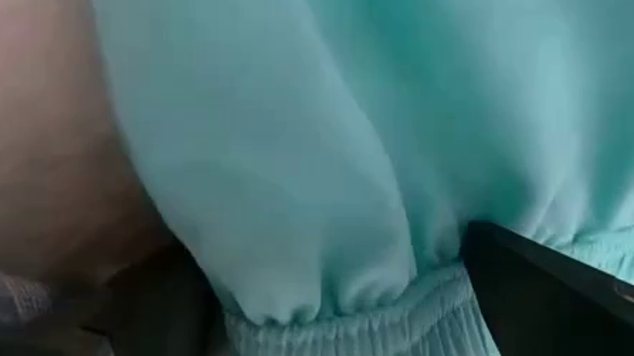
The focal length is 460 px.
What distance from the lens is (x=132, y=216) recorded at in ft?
0.274

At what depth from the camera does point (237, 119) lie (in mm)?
76

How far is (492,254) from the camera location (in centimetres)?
9.5

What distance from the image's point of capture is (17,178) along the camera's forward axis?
0.070 m

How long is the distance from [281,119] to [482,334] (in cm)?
6.9

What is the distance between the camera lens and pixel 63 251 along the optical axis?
0.079 meters

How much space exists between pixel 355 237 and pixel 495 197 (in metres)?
0.038

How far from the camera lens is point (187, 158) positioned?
7.7 centimetres

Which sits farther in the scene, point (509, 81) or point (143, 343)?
point (509, 81)

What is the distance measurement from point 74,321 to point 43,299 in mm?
13

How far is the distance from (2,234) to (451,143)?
8.5cm

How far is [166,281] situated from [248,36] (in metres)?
0.042

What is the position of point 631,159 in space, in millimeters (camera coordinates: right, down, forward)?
(83, -5, 123)

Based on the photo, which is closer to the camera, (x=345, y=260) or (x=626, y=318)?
(x=626, y=318)

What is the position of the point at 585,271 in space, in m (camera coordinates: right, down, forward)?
(0.045, 0.016, 0.079)

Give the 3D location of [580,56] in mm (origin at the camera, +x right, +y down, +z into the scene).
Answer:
(62, -29, 109)

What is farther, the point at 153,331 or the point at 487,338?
the point at 487,338

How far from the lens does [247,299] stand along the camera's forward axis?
0.087 m

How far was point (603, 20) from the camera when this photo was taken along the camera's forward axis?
108 mm

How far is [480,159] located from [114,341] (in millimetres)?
79

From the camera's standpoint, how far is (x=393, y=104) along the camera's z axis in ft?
0.302
